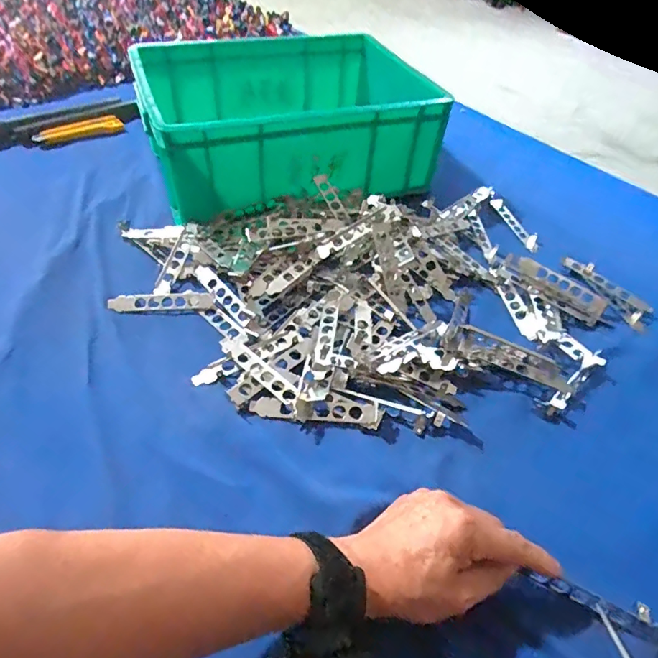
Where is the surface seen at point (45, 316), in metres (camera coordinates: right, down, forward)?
(-0.317, -0.014, 0.531)

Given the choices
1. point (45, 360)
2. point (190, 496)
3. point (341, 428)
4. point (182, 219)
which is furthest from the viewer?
point (182, 219)

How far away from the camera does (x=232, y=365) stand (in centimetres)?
48.4

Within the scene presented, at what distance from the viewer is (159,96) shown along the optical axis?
0.78 metres

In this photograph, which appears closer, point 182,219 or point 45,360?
point 45,360

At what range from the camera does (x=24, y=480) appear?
0.41m

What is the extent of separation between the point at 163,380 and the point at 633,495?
454 millimetres

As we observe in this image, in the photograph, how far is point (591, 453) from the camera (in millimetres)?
451

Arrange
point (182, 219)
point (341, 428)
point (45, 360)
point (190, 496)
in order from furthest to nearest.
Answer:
point (182, 219), point (45, 360), point (341, 428), point (190, 496)

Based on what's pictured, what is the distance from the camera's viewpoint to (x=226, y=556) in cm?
25.8

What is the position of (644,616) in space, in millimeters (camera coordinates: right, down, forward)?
(224, 204, 336)

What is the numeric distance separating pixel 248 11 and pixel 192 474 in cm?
140.2

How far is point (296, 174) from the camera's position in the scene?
65.9 centimetres

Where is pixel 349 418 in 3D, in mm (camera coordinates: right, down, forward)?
(19, 84, 448)

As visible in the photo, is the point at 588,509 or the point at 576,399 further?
the point at 576,399

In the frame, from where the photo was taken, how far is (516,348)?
0.50 metres

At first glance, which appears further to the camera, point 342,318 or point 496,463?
point 342,318

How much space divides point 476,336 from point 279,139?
1.156 feet

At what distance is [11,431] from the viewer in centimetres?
43.8

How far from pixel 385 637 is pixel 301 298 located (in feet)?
1.16

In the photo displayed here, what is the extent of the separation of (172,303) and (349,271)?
214 mm

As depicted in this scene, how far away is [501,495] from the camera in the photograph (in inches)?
16.14

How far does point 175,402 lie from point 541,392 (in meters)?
0.37
